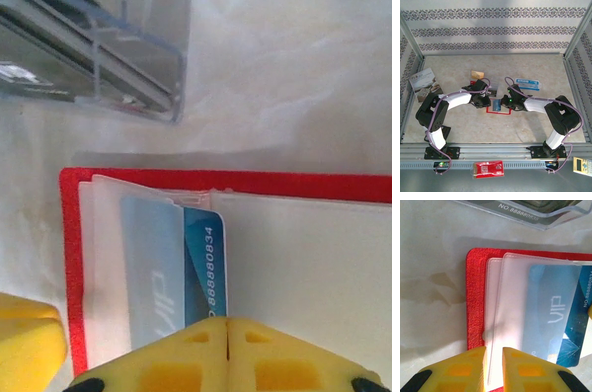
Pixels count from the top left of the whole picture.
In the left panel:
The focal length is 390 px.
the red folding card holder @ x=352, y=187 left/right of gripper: Right.
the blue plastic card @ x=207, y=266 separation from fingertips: 2 centimetres.
